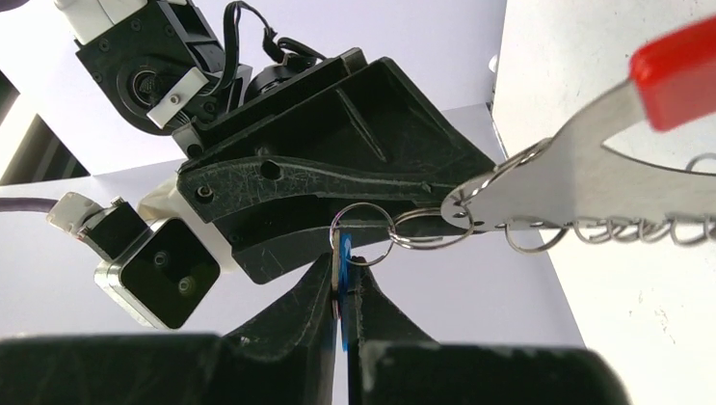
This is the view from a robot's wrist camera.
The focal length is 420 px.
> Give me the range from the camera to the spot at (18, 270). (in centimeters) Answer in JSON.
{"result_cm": 86.3}
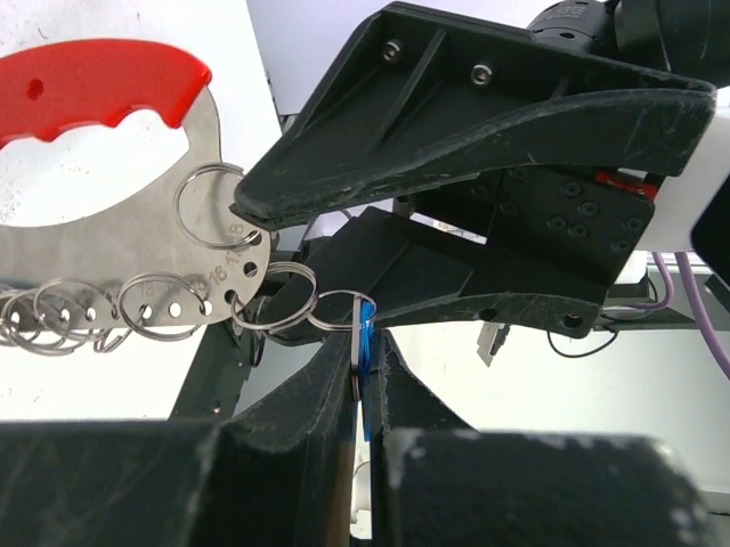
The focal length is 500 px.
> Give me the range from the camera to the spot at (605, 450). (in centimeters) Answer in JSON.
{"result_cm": 3.1}
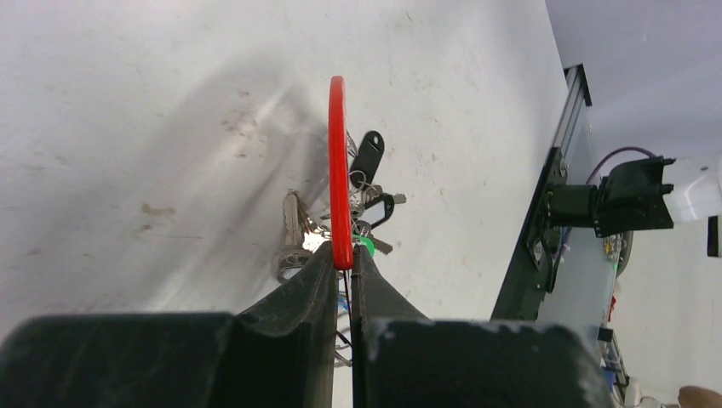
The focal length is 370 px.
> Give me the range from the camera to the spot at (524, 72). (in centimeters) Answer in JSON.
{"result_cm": 49.2}
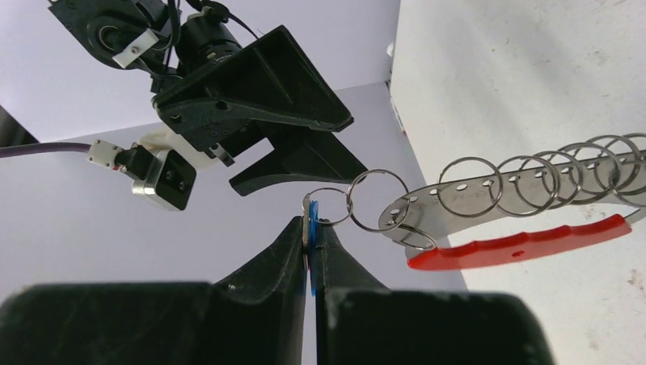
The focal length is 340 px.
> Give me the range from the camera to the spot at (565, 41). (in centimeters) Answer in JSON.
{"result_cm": 29.0}
